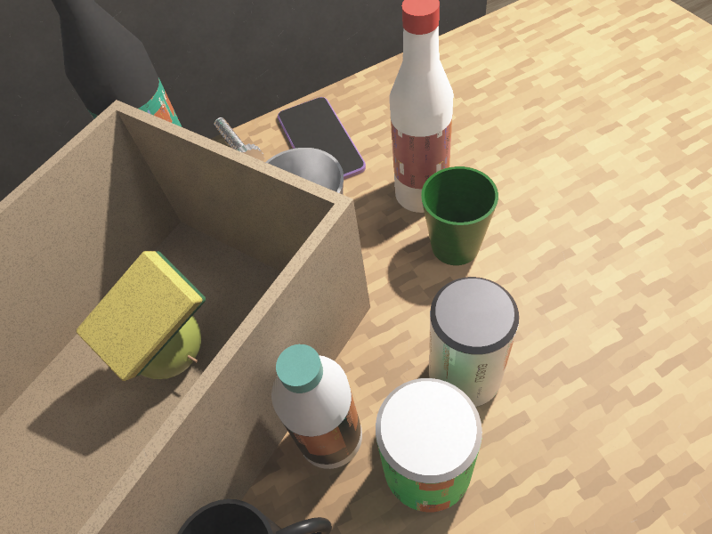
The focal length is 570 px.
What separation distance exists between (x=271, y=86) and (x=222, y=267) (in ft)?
1.854

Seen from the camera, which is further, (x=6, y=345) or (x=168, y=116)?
(x=168, y=116)

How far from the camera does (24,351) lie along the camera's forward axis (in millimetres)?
545

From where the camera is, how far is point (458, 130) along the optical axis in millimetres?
703

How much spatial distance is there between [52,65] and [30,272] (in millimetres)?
481

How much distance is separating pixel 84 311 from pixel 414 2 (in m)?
0.436

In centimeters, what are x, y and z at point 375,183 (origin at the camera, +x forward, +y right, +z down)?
(66.9, 2.2, -9.7)

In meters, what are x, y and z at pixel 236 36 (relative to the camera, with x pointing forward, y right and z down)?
(0.966, -0.201, -0.387)

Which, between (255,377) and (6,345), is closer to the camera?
(255,377)

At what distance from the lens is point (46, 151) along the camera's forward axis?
94.5 cm

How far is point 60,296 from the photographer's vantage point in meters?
0.555

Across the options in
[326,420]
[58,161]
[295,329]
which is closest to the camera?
[326,420]

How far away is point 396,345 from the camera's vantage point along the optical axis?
0.554 m

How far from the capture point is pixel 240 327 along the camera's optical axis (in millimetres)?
387

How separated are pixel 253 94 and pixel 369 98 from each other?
39.2 cm

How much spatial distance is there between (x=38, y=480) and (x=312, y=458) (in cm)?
25.3

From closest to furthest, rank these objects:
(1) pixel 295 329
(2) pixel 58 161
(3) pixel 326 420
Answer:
(3) pixel 326 420, (1) pixel 295 329, (2) pixel 58 161

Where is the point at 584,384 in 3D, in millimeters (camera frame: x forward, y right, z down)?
(515, 205, 105)

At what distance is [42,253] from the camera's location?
51.7 centimetres

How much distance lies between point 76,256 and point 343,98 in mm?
386

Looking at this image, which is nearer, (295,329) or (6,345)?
(295,329)

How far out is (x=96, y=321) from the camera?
0.483 meters

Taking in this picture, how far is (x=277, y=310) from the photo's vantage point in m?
0.403
